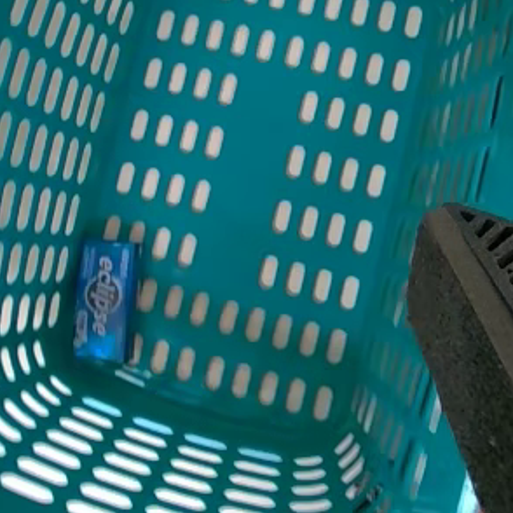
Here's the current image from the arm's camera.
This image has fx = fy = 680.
In which direction, left or right, would the blue box at pixel (105, 274) need to slide to be horizontally centred in this wrist-camera image?
right
In the photo, is the basket at pixel (253, 9) right or left of the blue box at pixel (105, 274)?
right
In the image, does the blue box at pixel (105, 274) appear up or down from the basket at pixel (253, 9)?
down
Based on the photo, is the blue box at pixel (105, 274) too wide to grip with fingers that open to 20mm? Write 1 for yes and 0 for no.
1
